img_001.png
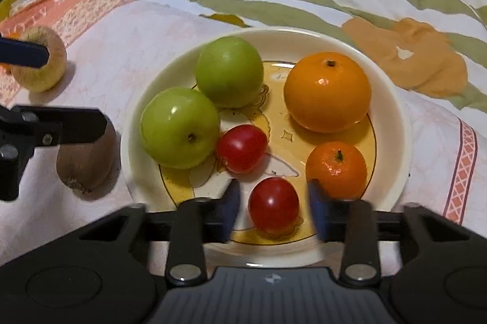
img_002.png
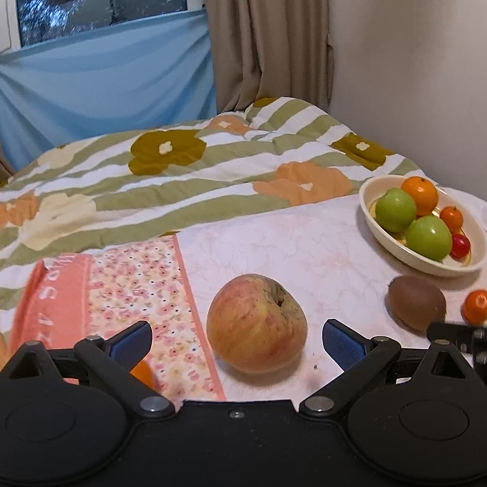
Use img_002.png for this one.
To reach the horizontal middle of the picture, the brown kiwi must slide left.
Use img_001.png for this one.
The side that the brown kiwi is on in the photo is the left.
